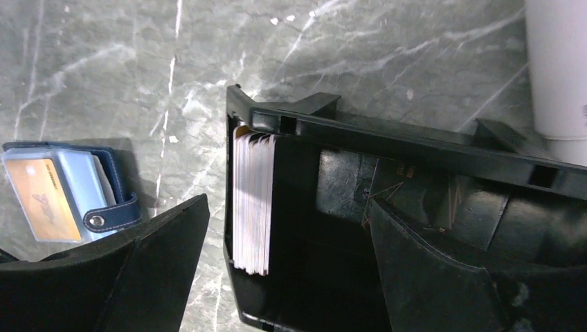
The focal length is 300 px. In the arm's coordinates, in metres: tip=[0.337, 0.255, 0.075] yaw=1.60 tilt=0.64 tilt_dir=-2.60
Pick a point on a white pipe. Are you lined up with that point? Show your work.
White pipe: at (555, 16)
Where the gripper would land, going straight down: (322, 165)
Error right in the image ≈ 0.106 m
Error up in the image ≈ 0.084 m
Image right, in the arm's axes = (cos(yaw), sin(yaw)) = (cos(1.60), sin(1.60)) = (-0.029, 1.000)
Image up, in the arm's axes = (-sin(yaw), cos(yaw)) = (-1.000, -0.029)
Move = error right · image right + error up · image up = 0.106 · (-0.029, 1.000) + 0.084 · (-1.000, -0.029) = (-0.087, 0.104) m
New position = tip + move = (0.337, 0.255) + (-0.087, 0.104) = (0.250, 0.359) m
Length of the move = √((-0.087)² + 0.104²) = 0.136 m
Lined up (within 0.02 m)? 0.136 ≥ 0.02, so no
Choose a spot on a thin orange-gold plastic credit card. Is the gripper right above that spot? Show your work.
Thin orange-gold plastic credit card: at (33, 173)
Where the gripper would land, going straight down: (322, 165)
Error right in the image ≈ -0.271 m
Error up in the image ≈ -0.029 m
Image right, in the arm's axes = (cos(yaw), sin(yaw)) = (cos(1.60), sin(1.60)) = (-0.029, 1.000)
Image up, in the arm's axes = (-sin(yaw), cos(yaw)) = (-1.000, -0.029)
Move = error right · image right + error up · image up = -0.271 · (-0.029, 1.000) + (-0.029) · (-1.000, -0.029) = (0.037, -0.270) m
New position = tip + move = (0.337, 0.255) + (0.037, -0.270) = (0.374, -0.015) m
Length of the move = √(0.037² + (-0.270)²) = 0.273 m
Lined up (within 0.02 m)? 0.273 ≥ 0.02, so no
